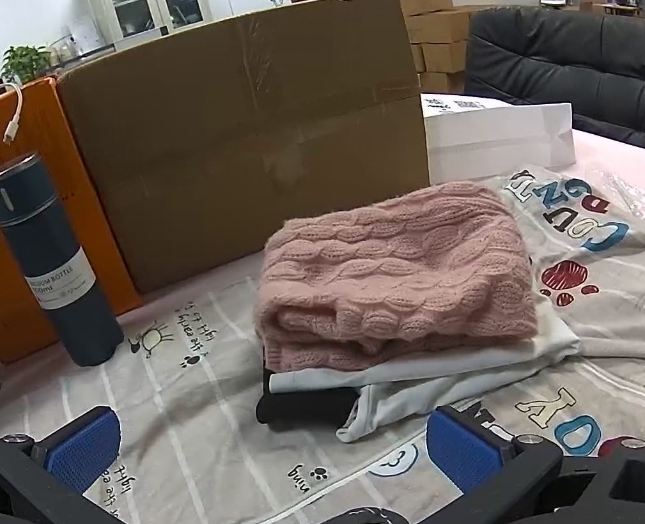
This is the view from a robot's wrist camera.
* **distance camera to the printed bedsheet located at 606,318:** 13.6 in
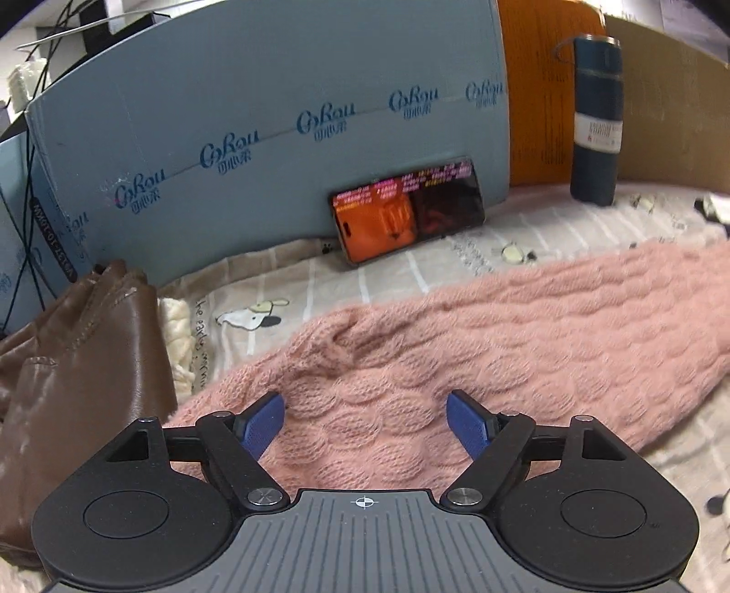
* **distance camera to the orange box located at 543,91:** 12.8 in
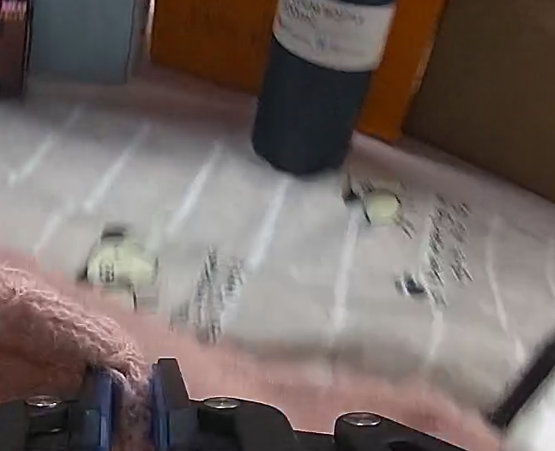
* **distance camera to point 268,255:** 13.1 in
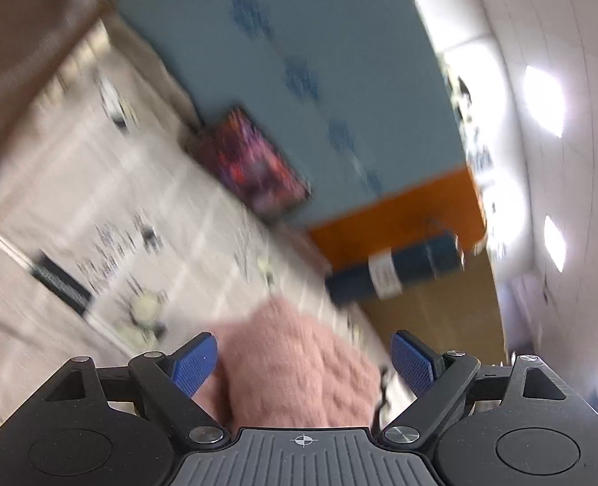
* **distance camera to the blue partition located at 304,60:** 11.3 in
